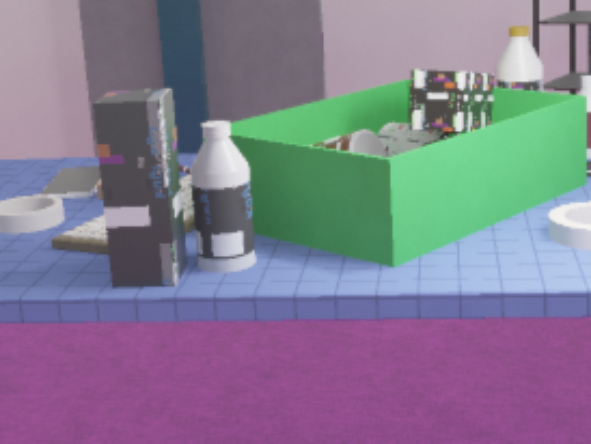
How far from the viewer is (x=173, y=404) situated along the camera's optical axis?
2528 mm

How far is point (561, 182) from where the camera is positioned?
1.41 m

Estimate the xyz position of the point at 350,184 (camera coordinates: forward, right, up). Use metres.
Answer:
(1.203, 0.060, 0.042)

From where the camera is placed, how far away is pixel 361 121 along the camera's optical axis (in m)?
1.56

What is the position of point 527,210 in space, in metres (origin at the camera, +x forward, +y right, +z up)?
(1.362, 0.287, 0.015)

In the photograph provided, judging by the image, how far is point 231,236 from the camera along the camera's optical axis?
1.20m

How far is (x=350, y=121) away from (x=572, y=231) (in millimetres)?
432

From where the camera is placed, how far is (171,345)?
9.358ft

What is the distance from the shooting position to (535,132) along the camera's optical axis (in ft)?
4.43

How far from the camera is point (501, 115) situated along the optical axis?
151.8 cm

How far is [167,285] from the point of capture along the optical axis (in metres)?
1.18

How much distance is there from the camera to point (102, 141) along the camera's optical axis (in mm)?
1136

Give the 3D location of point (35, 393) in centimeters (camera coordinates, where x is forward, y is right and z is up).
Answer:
(263.0, -61.2, -40.2)
